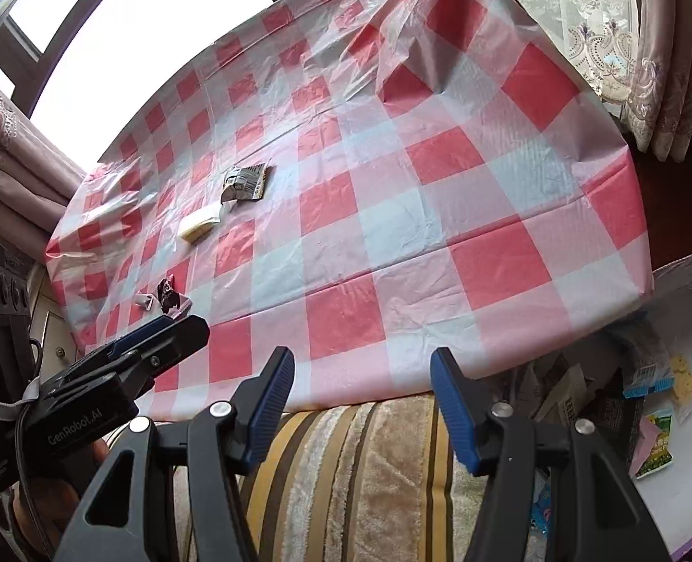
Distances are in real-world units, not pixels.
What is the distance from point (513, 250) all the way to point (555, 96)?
0.130m

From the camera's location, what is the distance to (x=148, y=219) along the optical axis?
0.492 meters

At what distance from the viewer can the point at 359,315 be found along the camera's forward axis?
201mm

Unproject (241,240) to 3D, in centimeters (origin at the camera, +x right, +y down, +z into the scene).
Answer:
(-11.1, -4.3, 29.9)

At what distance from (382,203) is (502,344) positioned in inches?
5.62

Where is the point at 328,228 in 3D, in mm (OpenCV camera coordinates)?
(-15, -45, 248)

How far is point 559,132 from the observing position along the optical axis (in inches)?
6.30

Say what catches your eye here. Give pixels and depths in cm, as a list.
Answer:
- striped cushion (358, 487): 11.4 cm

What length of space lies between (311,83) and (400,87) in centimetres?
16.4

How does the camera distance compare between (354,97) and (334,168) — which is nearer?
(334,168)

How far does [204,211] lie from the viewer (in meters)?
0.344

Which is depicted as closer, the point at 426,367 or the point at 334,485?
the point at 334,485

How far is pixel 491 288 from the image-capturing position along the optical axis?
16.7 centimetres

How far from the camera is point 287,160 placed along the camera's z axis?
32.6cm

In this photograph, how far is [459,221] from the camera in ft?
0.641

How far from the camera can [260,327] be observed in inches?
9.33

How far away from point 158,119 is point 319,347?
0.628 m
